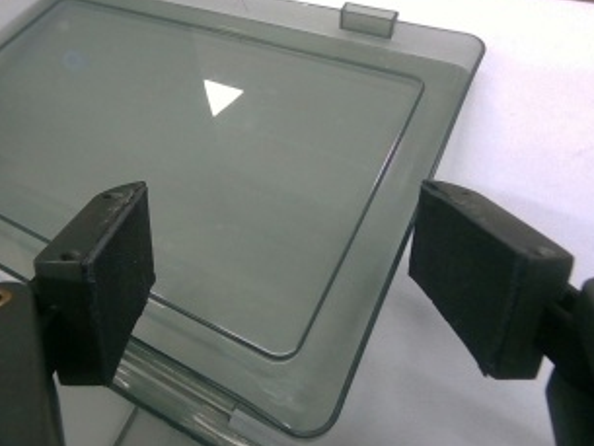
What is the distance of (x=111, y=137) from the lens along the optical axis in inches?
6.12

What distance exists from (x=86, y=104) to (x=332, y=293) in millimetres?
125

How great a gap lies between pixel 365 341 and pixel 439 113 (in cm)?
8.1

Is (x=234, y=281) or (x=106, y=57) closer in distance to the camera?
(x=234, y=281)

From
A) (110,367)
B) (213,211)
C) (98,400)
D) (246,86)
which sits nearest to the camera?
(110,367)

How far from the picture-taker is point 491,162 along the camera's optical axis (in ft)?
0.458

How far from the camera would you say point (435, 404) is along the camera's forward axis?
0.113 m

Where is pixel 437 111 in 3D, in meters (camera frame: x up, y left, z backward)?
(0.038, -0.047, -0.149)

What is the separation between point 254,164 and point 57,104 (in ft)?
0.297

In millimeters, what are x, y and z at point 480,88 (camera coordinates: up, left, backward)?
(46, -62, -152)

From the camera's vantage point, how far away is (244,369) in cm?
11.3

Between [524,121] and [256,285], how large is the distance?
102mm

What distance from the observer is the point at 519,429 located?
0.358 feet

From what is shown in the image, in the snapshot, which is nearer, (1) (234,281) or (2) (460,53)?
(1) (234,281)

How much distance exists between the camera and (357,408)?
4.49 inches

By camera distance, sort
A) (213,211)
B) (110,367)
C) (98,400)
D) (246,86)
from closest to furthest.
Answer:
(110,367) < (98,400) < (213,211) < (246,86)

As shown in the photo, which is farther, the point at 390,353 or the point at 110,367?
the point at 390,353

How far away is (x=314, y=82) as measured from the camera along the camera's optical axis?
0.159 meters

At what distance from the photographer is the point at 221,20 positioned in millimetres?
179

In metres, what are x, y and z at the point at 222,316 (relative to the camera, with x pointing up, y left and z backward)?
(-0.027, 0.021, -0.121)

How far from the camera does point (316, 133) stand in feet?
0.492

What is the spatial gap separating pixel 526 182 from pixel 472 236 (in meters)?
0.074

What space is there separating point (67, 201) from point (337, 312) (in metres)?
0.097
